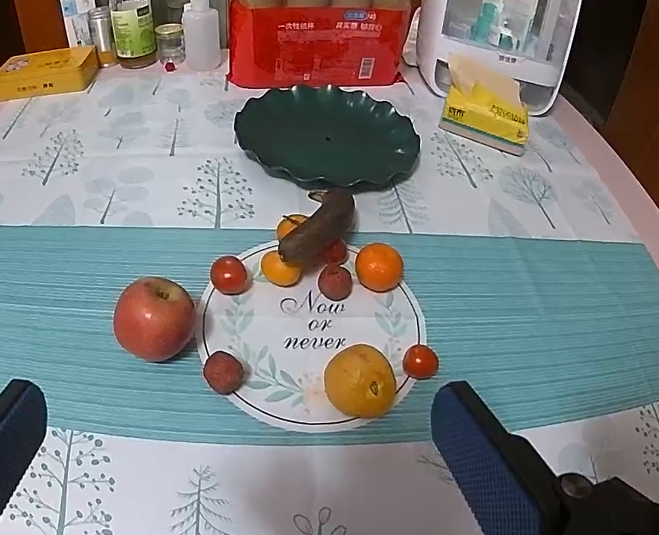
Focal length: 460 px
From the lens, pixel (494,246) is about 0.50 m away.
The vector from pixel (565,228) to pixel (494,246) has a length of 0.13 m.
The distance from pixel (279,146) to pixel (84,263) is 0.29 m.
